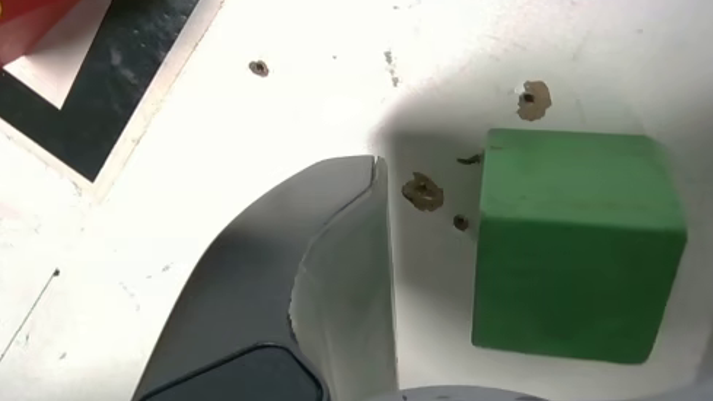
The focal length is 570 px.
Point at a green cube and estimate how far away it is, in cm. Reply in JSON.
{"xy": [581, 225], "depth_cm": 11.2}
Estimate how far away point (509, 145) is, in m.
0.138
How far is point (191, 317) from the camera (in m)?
0.081
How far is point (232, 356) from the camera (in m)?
0.074
